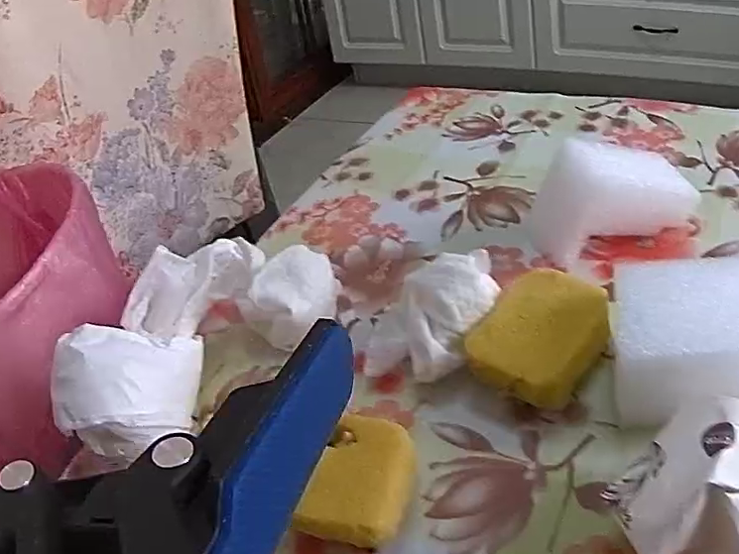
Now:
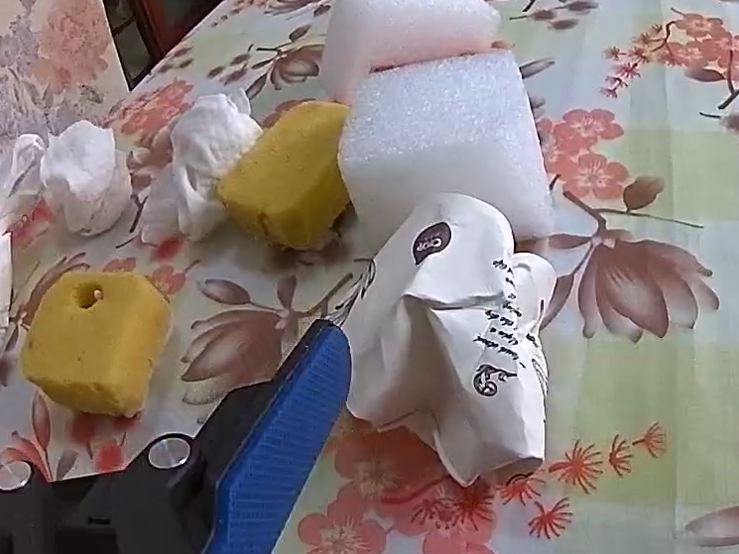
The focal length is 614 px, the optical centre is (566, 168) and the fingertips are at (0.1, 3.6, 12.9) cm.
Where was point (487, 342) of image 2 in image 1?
out of view
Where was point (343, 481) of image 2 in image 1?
out of view
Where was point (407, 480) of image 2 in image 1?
out of view
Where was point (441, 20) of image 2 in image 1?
[656, 200]
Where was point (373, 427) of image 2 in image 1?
out of view
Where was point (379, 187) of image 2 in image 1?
[650, 378]
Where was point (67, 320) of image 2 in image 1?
[324, 462]
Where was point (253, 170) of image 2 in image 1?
[505, 336]
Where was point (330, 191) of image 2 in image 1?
[581, 364]
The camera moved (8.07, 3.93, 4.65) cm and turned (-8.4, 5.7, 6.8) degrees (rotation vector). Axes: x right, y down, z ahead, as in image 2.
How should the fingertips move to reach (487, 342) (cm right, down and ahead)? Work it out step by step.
Same point in image 1: out of view, so can't triangulate
Depth ≈ 15.1 cm
Right of the camera = (x - centre x) × depth / focal length = (487 - 566) × 15.1 / 614 = -1.9 cm
Down from the camera = (y - centre y) × depth / focal length = (342 - 168) × 15.1 / 614 = 4.3 cm
From the fingertips = (right, down, depth) - fingertips = (-1.9, 4.3, 15.1) - (0.1, 3.6, 12.9) = (-2.0, 0.7, 2.2) cm
Between the fingers? no
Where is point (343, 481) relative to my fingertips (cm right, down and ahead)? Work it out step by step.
Same point in image 1: out of view, so can't triangulate
Depth ≈ 16.2 cm
Right of the camera ≈ -6.8 cm
Down from the camera ≈ 9.6 cm
From the fingertips = (right, down, depth) - fingertips = (-6.8, 9.6, 16.2) - (0.1, 3.6, 12.9) = (-6.9, 6.0, 3.3) cm
Between the fingers? no
